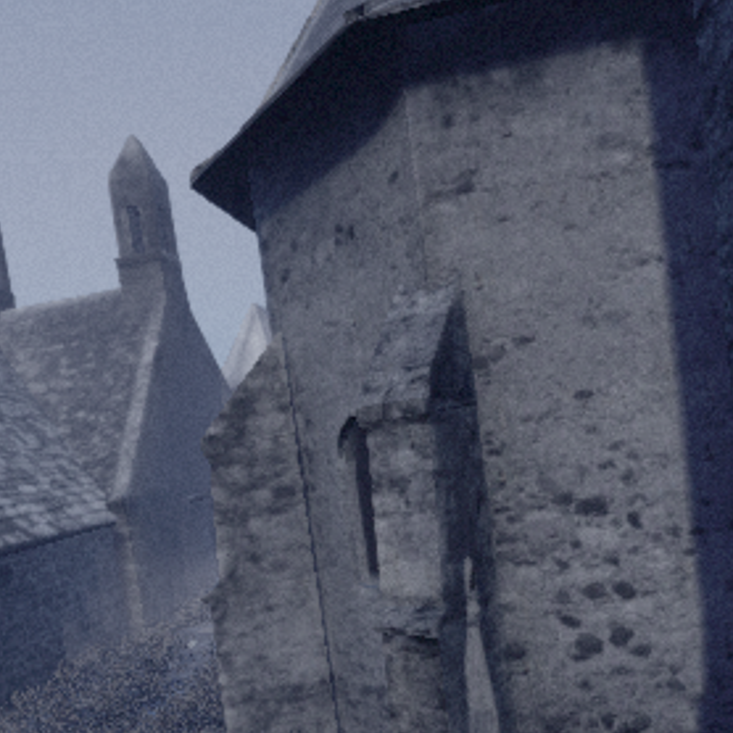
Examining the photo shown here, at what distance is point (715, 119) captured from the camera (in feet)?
22.2

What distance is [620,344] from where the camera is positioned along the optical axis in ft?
25.5

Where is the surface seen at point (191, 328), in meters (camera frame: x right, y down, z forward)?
(-5.33, -0.97, 25.63)

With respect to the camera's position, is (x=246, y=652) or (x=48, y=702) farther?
(x=48, y=702)

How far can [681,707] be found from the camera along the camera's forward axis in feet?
24.4

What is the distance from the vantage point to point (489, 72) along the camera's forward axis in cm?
808

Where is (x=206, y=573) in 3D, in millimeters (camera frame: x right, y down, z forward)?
(-4540, 5902, 22931)

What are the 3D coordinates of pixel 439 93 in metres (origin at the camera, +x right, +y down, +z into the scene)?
(0.60, -2.32, 8.12)

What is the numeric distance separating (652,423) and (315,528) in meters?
4.32

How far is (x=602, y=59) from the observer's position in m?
7.96

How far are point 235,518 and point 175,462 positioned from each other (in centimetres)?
1233

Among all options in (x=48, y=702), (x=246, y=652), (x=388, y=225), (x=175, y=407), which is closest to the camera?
(x=388, y=225)

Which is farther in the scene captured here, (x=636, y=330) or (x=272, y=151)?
(x=272, y=151)

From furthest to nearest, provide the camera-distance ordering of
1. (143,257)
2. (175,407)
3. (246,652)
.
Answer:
(143,257) → (175,407) → (246,652)

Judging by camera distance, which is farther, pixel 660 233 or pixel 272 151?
pixel 272 151

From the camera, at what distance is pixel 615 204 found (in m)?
7.86

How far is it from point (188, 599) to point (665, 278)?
16382 millimetres

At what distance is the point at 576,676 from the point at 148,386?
15.6m

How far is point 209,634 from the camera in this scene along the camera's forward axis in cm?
1749

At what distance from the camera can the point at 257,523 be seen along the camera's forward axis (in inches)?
395

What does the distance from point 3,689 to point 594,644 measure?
988 centimetres

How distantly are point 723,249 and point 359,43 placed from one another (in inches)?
144

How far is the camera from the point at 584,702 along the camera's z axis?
755 centimetres
